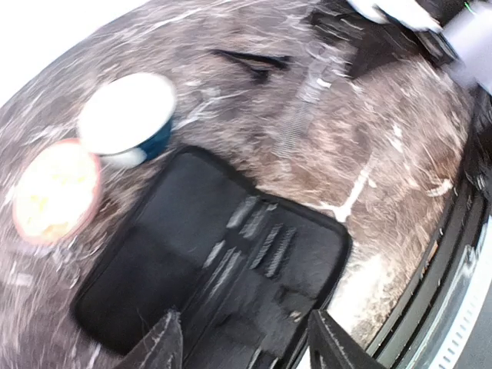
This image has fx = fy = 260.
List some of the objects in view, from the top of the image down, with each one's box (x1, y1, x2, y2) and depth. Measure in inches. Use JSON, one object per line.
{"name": "black plastic clip", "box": [211, 49, 291, 83], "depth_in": 14.3}
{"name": "white round container", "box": [78, 72, 177, 168], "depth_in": 10.1}
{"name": "black zipper case", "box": [71, 147, 351, 369], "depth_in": 9.6}

